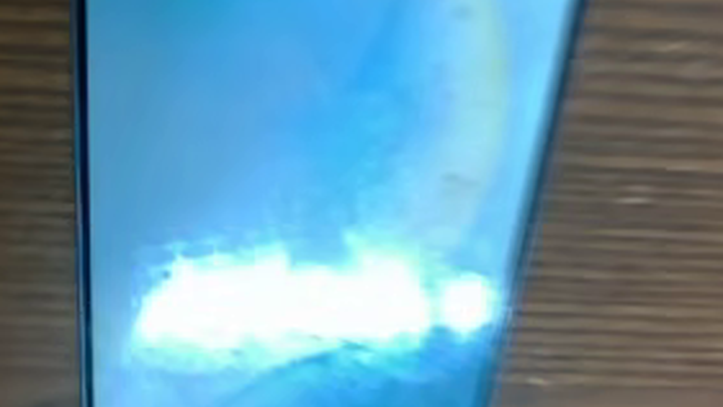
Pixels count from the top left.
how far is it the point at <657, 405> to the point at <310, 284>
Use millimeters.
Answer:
82 mm
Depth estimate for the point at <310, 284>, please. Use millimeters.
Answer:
141 mm
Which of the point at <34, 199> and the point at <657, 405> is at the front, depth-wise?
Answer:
the point at <34, 199>
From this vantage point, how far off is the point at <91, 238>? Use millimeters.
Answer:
135 mm
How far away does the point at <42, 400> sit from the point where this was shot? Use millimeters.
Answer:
160 mm
